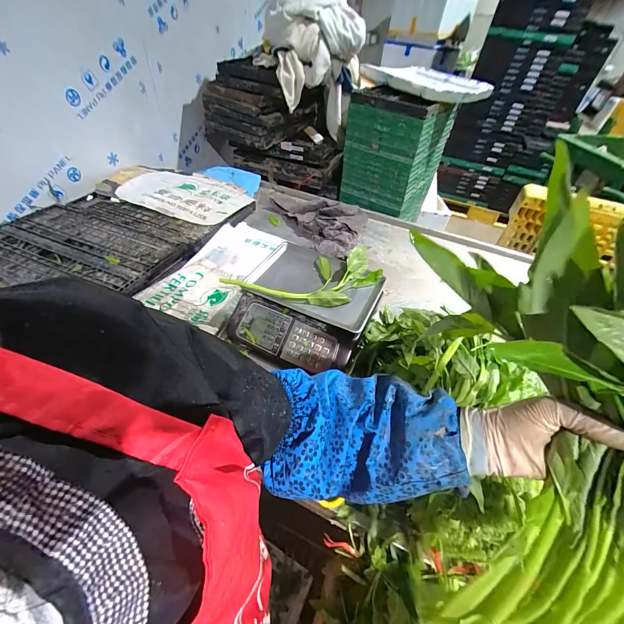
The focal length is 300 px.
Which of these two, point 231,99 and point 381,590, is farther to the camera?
point 231,99

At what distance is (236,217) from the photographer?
1.231m

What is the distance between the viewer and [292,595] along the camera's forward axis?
104.3 cm

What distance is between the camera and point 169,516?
19.1 centimetres

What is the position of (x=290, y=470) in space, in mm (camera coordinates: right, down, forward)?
(-21, 151, 285)

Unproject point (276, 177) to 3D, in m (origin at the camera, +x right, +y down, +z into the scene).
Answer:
(-0.241, -0.903, 2.002)

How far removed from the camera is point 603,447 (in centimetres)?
23.1

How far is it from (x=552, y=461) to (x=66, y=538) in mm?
335

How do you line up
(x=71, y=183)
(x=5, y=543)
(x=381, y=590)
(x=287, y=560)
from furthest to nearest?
1. (x=71, y=183)
2. (x=287, y=560)
3. (x=381, y=590)
4. (x=5, y=543)

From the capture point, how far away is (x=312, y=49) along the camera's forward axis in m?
1.480

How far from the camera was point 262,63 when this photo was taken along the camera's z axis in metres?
1.425

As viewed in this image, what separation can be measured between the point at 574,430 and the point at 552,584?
0.136 metres

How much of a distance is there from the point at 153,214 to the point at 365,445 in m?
1.195

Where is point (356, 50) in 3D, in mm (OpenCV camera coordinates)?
(234, -1392, 1590)

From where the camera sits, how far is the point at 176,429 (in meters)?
0.188

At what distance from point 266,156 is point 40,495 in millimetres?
2046

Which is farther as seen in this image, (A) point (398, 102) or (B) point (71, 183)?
(A) point (398, 102)

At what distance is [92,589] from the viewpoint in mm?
120

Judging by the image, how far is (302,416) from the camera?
312 millimetres

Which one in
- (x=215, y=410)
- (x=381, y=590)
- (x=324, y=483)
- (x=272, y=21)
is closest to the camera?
(x=215, y=410)

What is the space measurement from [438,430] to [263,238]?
40.73 inches

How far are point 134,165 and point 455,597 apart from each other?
1781 millimetres

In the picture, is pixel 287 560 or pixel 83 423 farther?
pixel 287 560
